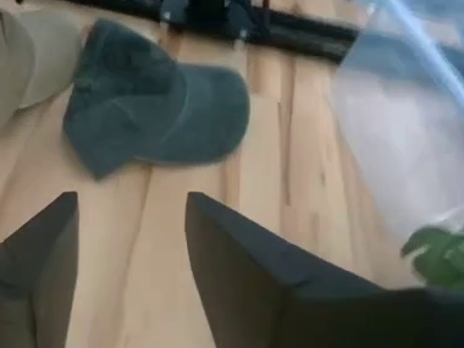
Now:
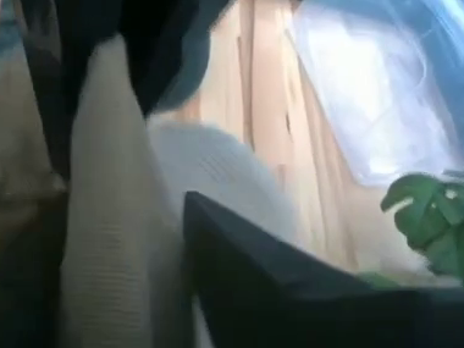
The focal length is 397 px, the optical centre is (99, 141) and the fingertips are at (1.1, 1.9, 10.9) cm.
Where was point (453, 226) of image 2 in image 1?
[463, 274]
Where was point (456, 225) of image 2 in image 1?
out of view
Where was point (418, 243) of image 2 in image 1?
[438, 284]
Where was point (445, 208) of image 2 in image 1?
[456, 258]
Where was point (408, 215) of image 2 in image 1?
[425, 261]
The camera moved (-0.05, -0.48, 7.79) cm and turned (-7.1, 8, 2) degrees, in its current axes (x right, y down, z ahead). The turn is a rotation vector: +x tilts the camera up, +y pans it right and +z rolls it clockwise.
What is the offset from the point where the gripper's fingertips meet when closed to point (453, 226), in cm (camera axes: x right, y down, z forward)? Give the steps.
Match in image 1: (463, 274)
Lens distortion: small
Without the rotation = (463, 274) rotated by (7.1, -8, -2) degrees = (367, 200)
Shift in x = 367 - 453 = -86 px
Pixels from centre = 367 - 99 = 268 px
Depth = (focal length * move right - pixels from centre * move ahead) / shift = (397 * (-0.05) - 268 * 7.79) / (-86) = (-19.85 - 2087.72) / (-86) = -2107.57 / (-86) = 24.5 cm
Right of the camera: about 22.2 cm
Down from the camera: about 5.3 cm
From the fingertips = (right, down, depth) - fingertips = (22.2, 5.3, 24.5) - (1.1, 1.9, 10.9) = (21.1, 3.4, 13.6) cm
Is that point where the fingertips would close? no
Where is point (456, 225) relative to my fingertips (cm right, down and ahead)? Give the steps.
Match in image 1: out of view, so can't triangulate
Estimated depth: about 24.9 cm
Right of the camera: about 22.7 cm
Down from the camera: about 5.3 cm
From the fingertips = (right, down, depth) - fingertips = (22.7, 5.3, 24.9) - (1.1, 1.9, 10.9) = (21.6, 3.4, 14.0) cm
Is that point where the fingertips would close? no
